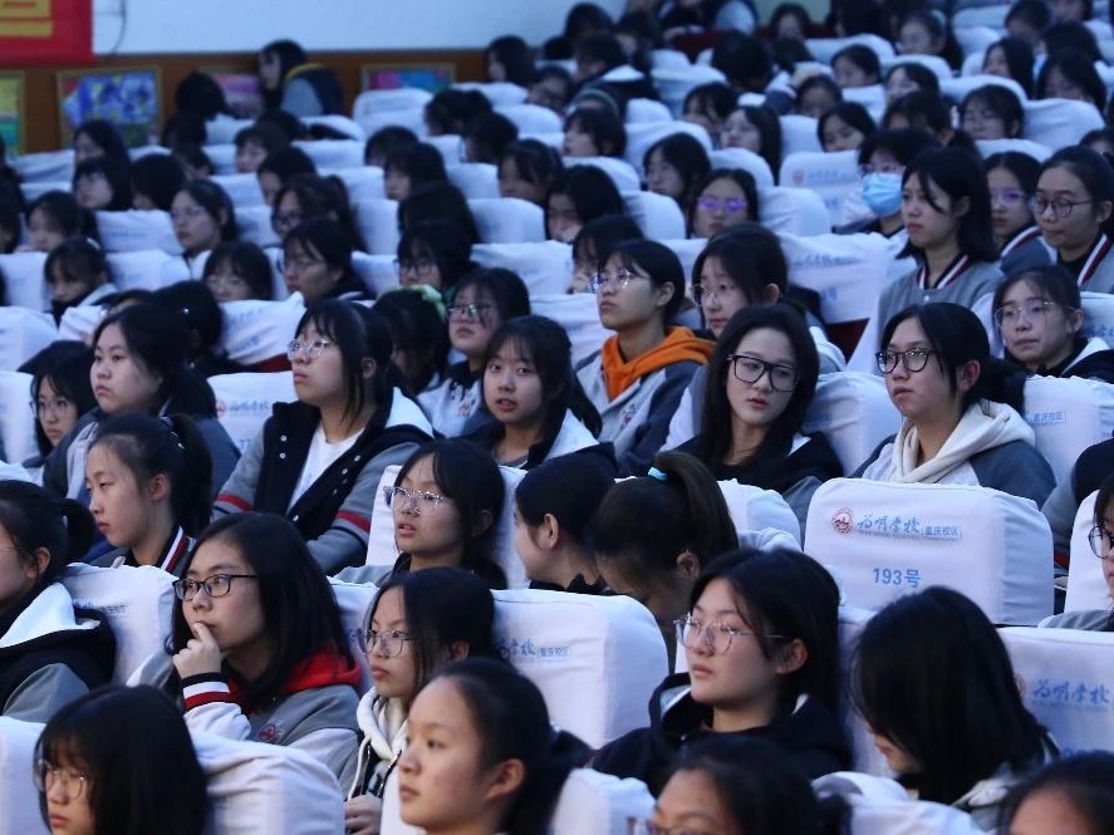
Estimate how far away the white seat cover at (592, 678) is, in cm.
551.0
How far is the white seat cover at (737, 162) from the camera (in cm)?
1381.7
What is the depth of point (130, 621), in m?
6.484
